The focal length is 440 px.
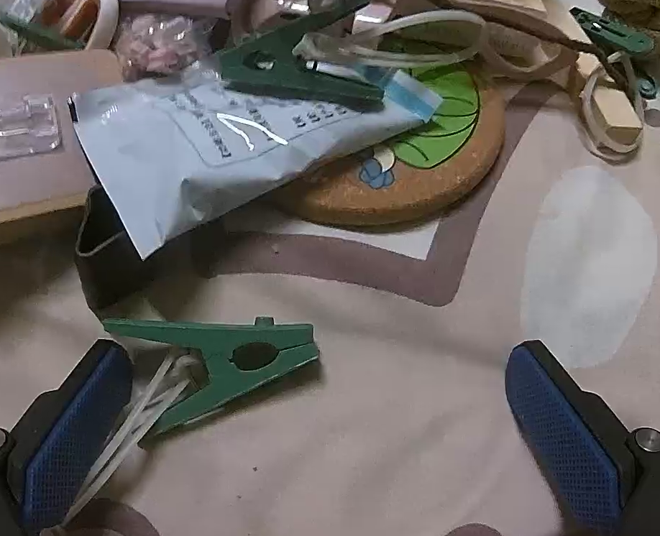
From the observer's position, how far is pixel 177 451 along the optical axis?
0.313 feet

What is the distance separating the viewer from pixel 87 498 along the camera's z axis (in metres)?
0.09

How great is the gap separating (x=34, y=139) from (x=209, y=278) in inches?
2.66

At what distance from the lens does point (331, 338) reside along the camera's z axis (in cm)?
10.7

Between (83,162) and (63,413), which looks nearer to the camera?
(63,413)

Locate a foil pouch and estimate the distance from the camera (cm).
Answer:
(217, 149), 10.5 cm

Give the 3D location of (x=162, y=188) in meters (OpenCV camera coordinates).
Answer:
(-0.040, -0.018, 0.099)

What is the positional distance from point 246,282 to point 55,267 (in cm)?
6.1

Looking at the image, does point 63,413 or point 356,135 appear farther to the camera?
point 356,135

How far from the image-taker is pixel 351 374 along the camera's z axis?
10.3cm

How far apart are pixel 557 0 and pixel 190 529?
0.760 feet

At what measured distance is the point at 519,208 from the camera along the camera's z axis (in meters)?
0.12

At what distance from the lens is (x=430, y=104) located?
0.12 m

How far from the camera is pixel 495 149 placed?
125 mm

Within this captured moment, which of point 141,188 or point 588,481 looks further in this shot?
point 141,188

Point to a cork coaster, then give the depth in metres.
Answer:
[433, 156], 0.123 metres

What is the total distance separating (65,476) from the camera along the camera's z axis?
2.73 inches

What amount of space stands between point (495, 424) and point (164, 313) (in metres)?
0.09

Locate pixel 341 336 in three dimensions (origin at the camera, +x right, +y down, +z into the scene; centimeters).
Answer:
(0.3, 1.7, 10.7)

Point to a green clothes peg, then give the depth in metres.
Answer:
[224, 364], 0.097 metres
